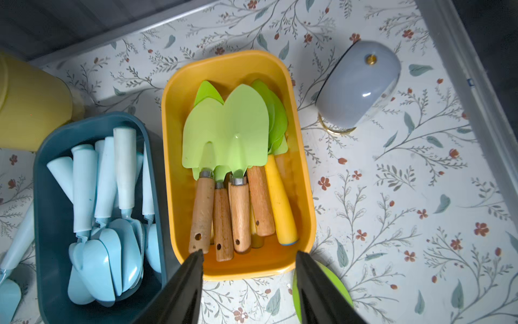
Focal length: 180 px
gap fingertips the orange box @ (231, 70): 0.224 metres
